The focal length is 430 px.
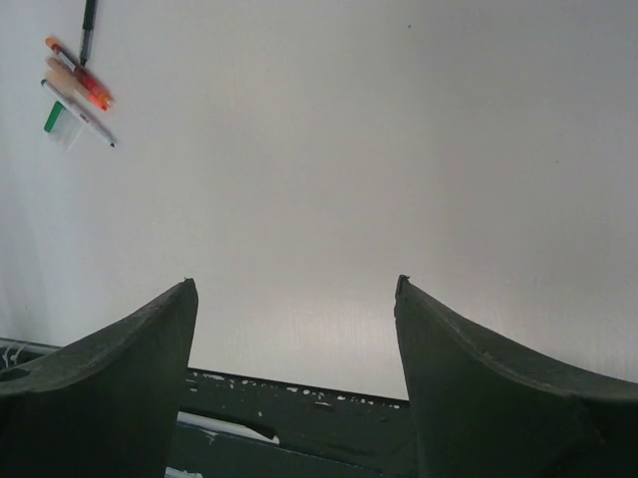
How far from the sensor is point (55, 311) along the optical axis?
21.01 inches

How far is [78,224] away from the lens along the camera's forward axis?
488mm

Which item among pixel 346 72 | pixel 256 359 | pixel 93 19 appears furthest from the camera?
pixel 93 19

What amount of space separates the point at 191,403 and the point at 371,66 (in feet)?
1.215

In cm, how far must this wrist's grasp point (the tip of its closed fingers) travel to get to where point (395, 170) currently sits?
19.6

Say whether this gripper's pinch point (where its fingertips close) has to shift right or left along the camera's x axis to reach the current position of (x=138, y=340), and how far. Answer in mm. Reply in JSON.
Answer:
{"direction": "left", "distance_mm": 31}

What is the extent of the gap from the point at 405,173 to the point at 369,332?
0.129 m

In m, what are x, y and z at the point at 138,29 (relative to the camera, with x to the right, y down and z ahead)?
(-0.177, -0.205, 0.409)

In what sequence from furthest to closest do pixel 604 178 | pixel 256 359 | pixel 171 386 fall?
pixel 256 359 > pixel 604 178 > pixel 171 386

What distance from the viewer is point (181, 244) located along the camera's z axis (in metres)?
0.423

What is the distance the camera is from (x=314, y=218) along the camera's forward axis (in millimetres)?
356

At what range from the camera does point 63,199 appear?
493 millimetres

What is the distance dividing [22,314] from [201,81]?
43.2cm

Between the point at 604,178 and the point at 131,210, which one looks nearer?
the point at 604,178

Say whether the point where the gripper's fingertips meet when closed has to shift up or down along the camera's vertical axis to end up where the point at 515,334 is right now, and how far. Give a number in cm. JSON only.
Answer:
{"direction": "down", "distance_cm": 4.9}

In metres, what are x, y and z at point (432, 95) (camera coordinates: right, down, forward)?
(0.079, -0.101, 0.303)

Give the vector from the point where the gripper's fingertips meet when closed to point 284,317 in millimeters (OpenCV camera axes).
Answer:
(-23, 53, 233)

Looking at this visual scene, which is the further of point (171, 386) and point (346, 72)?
point (346, 72)

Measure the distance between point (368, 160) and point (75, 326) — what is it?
0.426 m

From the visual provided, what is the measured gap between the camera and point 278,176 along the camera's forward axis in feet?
1.197

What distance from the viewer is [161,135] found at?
1.357ft

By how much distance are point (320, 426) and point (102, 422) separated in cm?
33.7

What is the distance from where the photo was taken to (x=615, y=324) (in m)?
0.277

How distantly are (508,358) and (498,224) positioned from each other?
230 millimetres

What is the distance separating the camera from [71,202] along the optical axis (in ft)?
1.600

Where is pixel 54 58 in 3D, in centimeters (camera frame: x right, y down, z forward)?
(-29.8, -20.3, 46.5)

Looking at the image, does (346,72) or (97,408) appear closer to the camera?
(97,408)
